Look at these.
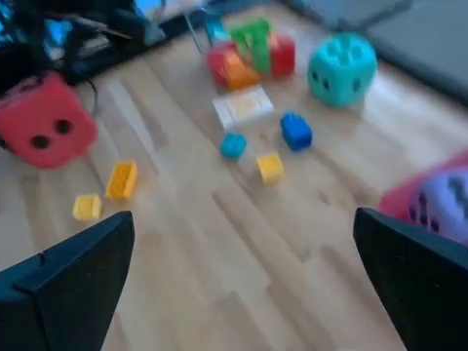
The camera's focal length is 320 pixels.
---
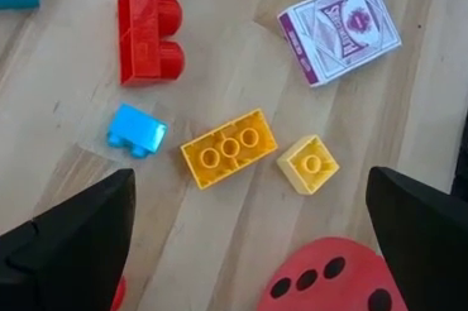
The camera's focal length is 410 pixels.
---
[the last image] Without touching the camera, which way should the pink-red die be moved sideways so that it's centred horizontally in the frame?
Left

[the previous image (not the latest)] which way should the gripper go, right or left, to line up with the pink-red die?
Left

